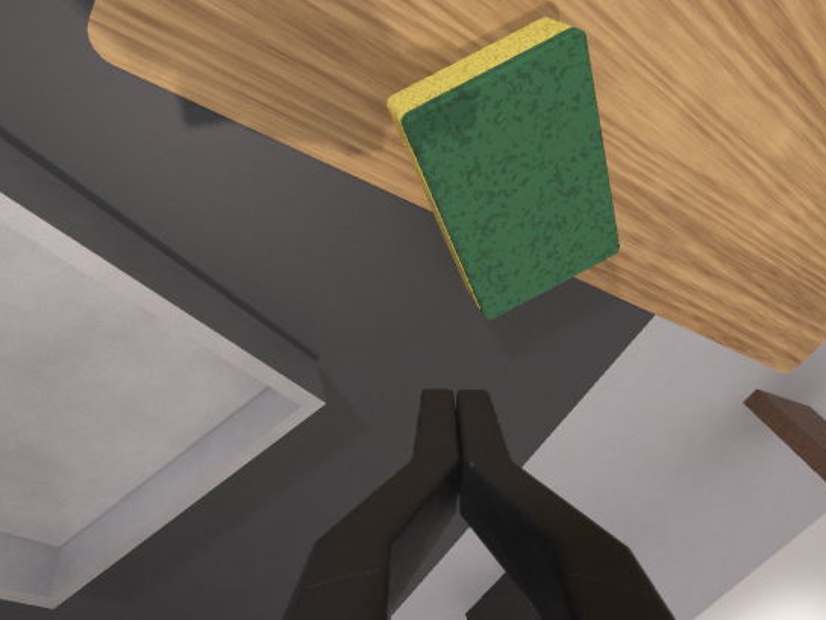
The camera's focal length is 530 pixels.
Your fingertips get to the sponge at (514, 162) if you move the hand 2.8 cm to the right, 2.8 cm up and 10.0 cm forward.
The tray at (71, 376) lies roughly 17.6 cm from the fingertips.
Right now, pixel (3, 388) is 19.2 cm from the gripper tips.
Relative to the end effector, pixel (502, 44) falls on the right.
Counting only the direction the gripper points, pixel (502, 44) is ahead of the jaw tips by 11.2 cm.
